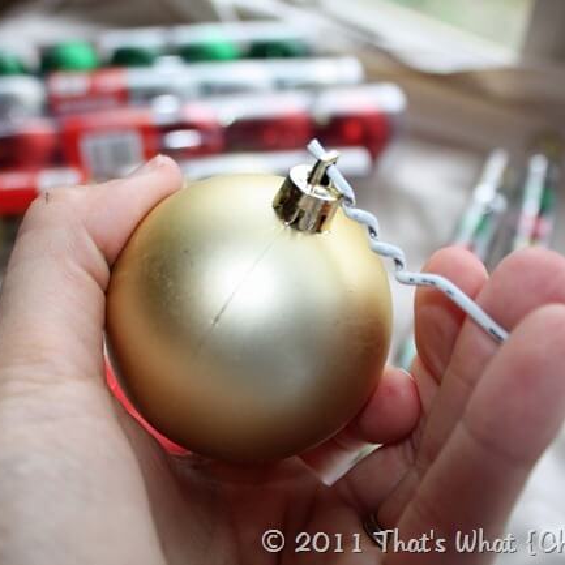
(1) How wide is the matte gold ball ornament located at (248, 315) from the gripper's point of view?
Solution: About 6.0 cm.
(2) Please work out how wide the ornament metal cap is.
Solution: About 1.2 cm.
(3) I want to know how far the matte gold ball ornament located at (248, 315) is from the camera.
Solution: About 23.6 cm.
